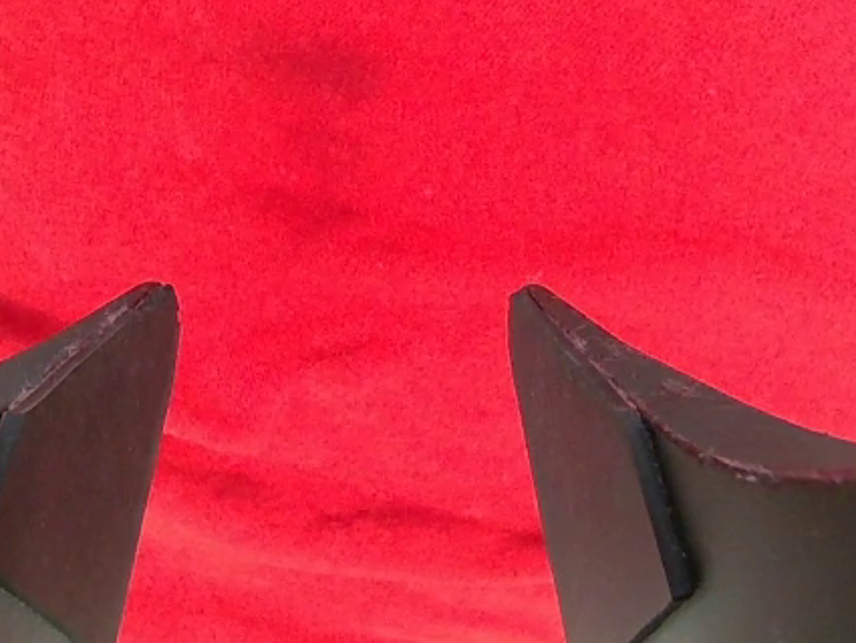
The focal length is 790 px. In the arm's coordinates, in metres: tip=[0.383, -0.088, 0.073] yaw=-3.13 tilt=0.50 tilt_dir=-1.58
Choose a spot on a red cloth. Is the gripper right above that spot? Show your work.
Red cloth: pixel (353, 25)
Spot straight below the gripper: (348, 190)
Error right in the image ≈ 0.002 m
Error up in the image ≈ 0.042 m
Image right, in the arm's axes = (cos(yaw), sin(yaw)) = (cos(-3.13), sin(-3.13)) = (-1.000, -0.012)
Image up, in the arm's axes = (-sin(yaw), cos(yaw)) = (0.012, -1.000)
Move = error right × image right + error up × image up = 0.002 × (-1.000, -0.012) + 0.042 × (0.012, -1.000) = (-0.001, -0.042) m
New position = tip + move = (0.383, -0.088) + (-0.001, -0.042) = (0.382, -0.130) m
Distance to move = √((-0.001)² + (-0.042)²) = 0.042 m
Lined up (within 0.02 m)? 0.042 ≥ 0.02, so no
